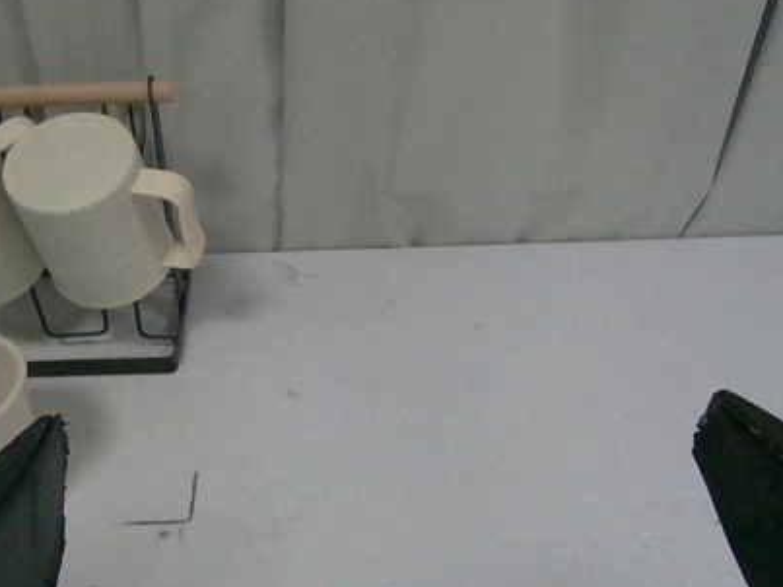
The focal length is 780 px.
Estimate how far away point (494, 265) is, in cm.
62.1
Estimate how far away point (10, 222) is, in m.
0.441
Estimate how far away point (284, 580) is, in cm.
37.8
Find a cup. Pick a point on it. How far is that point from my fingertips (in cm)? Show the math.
Where the fingertips would meet: at (349, 420), depth ~ 10.0 cm
Cup: at (82, 189), depth ~ 41.3 cm
Ahead = object depth - fingertip depth = 41.3 - 10.0 = 31.3 cm
Right of the fingertips ~ -11.8 cm
Down from the fingertips ~ -5.3 cm
Distance = sqrt(ahead**2 + right**2 + down**2) = sqrt(31.3**2 + (-11.8)**2 + (-5.3)**2) = 33.9 cm
